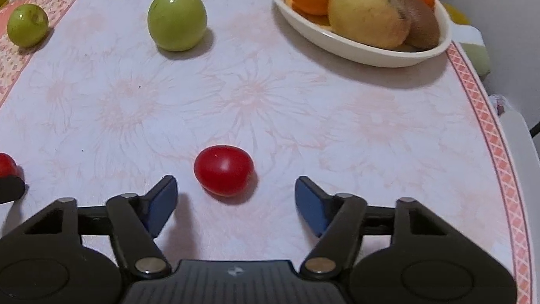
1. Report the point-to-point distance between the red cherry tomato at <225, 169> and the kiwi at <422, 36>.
21.2 cm
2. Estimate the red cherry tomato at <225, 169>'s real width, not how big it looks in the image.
3.3 cm
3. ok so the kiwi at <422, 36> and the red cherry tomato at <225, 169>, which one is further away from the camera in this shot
the kiwi
